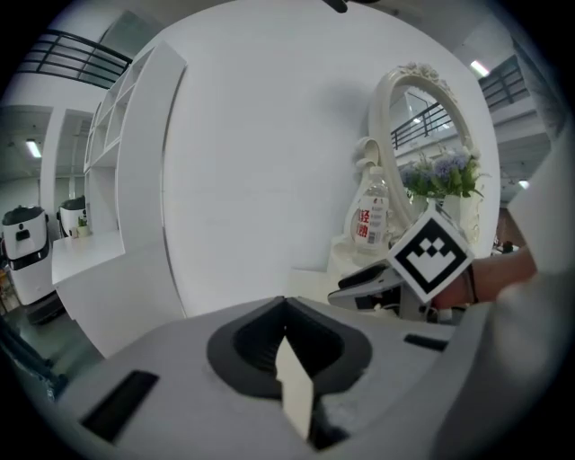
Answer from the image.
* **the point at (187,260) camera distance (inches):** 24.0
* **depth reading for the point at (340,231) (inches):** 17.5
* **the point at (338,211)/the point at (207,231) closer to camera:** point at (338,211)
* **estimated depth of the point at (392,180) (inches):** 12.1
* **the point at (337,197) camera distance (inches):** 16.7
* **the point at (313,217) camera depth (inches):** 17.9
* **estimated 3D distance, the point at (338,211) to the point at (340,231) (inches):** 2.7
